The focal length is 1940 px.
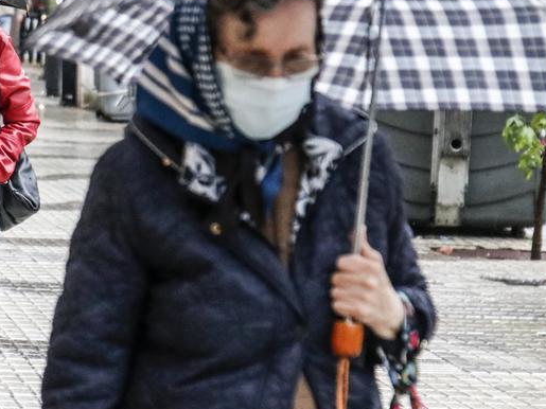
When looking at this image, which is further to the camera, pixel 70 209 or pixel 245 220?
pixel 70 209

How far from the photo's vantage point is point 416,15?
354 cm

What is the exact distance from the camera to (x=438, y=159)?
1429 centimetres

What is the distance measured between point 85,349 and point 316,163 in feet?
1.48

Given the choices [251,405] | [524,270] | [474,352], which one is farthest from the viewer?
[524,270]

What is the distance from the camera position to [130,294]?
291cm

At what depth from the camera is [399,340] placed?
3.05m

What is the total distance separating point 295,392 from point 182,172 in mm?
371

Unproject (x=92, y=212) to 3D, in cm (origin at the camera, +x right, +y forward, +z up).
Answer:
(-27, 294, -1)

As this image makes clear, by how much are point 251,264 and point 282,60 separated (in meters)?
0.31

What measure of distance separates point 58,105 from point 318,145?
950 inches

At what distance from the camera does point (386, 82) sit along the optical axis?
3.55 m

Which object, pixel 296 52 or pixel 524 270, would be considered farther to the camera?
pixel 524 270

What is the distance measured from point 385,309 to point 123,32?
0.78 m

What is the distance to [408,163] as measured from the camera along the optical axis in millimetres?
14388

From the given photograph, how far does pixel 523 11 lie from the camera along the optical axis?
3.53m

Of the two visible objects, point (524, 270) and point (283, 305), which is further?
point (524, 270)

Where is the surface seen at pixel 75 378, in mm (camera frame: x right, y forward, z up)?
(-298, 2917, -263)

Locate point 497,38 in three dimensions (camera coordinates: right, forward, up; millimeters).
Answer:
(408, 3527, 301)

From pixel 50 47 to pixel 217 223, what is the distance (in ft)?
1.85

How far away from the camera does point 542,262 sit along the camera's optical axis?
43.8 feet

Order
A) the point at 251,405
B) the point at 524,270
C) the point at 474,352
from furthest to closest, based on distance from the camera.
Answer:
the point at 524,270 → the point at 474,352 → the point at 251,405

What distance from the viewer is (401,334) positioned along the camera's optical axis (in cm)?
304
